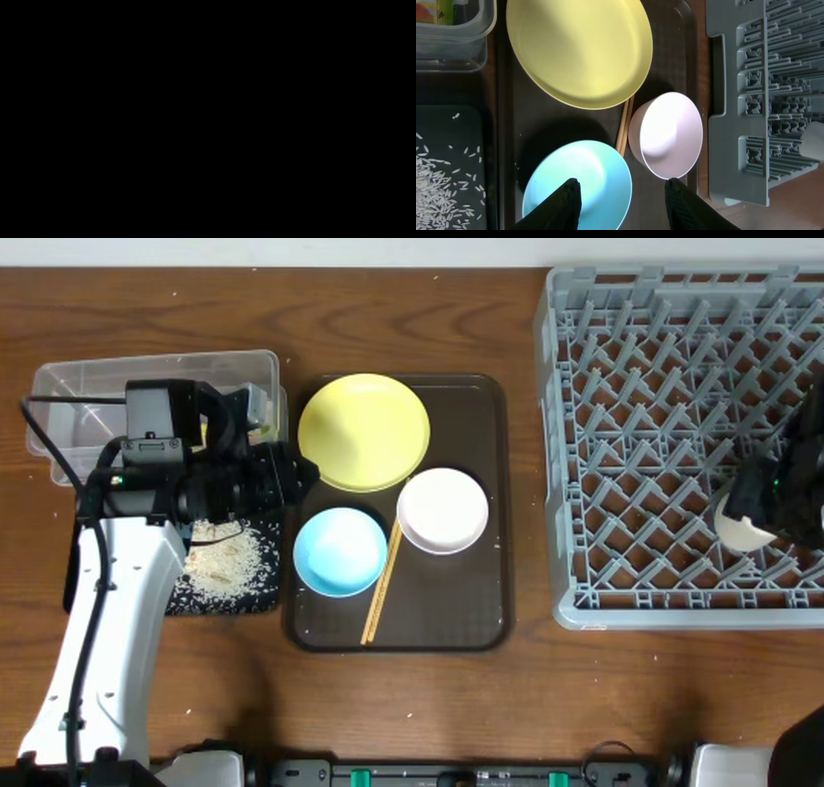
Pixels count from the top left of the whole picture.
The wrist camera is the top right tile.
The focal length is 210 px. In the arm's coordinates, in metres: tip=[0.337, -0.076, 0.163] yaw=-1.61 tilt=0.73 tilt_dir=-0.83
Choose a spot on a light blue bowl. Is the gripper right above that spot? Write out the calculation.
Light blue bowl: pixel (601, 176)
Spot straight below the gripper: (541, 148)
Offset right in the picture ≈ 0.075 m
Offset up in the picture ≈ -0.040 m
Picture right, in the arm's axes = (cos(yaw), sin(yaw)) = (cos(-1.61), sin(-1.61)) = (-0.039, -0.999)
Picture up, in the arm's axes = (-sin(yaw), cos(yaw)) = (0.999, -0.039)
Move = offset right × picture right + offset up × picture up = 0.075 × (-0.039, -0.999) + (-0.040) × (0.999, -0.039) = (-0.043, -0.073) m
Goal = tip + move = (0.337, -0.076) + (-0.043, -0.073) = (0.294, -0.149) m
Distance to move = √((-0.043)² + (-0.073)²) = 0.085 m
Lined up (within 0.02 m)? 0.085 ≥ 0.02, so no
